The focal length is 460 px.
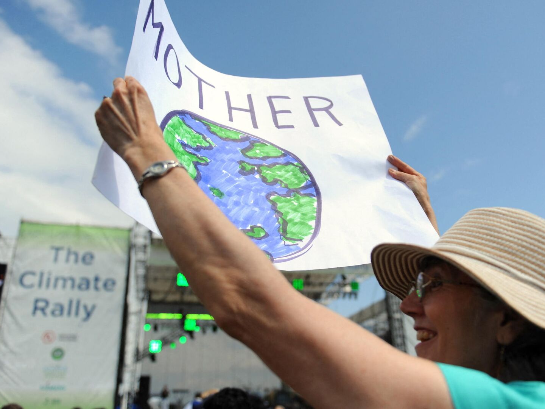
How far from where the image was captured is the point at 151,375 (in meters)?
30.3

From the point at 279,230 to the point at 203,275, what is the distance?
750 mm

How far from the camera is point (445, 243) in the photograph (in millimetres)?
988

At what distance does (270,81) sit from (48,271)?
9.48 metres

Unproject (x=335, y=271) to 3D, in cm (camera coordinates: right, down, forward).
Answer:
(213, 229, 1568)

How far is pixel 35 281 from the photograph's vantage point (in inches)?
381

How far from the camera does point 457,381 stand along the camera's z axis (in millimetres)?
635

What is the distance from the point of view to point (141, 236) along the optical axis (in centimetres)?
1396

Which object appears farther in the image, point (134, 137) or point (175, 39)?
point (175, 39)

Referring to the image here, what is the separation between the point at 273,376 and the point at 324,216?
1311 inches

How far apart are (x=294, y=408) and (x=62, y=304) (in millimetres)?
11799

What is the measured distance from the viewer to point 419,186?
64.4 inches

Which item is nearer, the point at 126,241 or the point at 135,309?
the point at 126,241

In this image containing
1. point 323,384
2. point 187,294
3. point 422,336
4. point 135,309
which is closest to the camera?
point 323,384

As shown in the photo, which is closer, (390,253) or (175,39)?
(390,253)

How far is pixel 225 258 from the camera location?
0.68 metres

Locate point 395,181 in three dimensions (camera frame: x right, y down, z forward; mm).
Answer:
(441, -82, 1638)

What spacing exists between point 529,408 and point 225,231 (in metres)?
0.50

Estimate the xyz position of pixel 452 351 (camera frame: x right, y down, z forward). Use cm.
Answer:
(36, 29, 91)

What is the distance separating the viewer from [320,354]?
2.04 ft

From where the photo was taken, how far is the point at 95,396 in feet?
30.5

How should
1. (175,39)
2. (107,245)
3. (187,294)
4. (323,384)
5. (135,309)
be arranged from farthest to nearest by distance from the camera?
(187,294) → (135,309) → (107,245) → (175,39) → (323,384)

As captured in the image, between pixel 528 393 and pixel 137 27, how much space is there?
1239 millimetres
